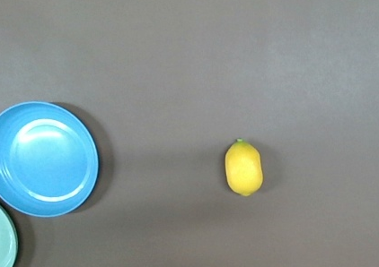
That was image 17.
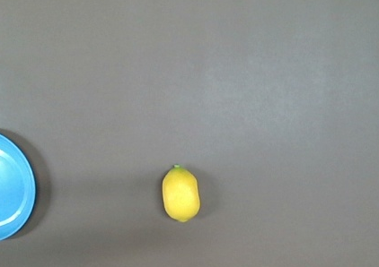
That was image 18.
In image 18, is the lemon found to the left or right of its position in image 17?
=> left
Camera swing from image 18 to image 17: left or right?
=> left
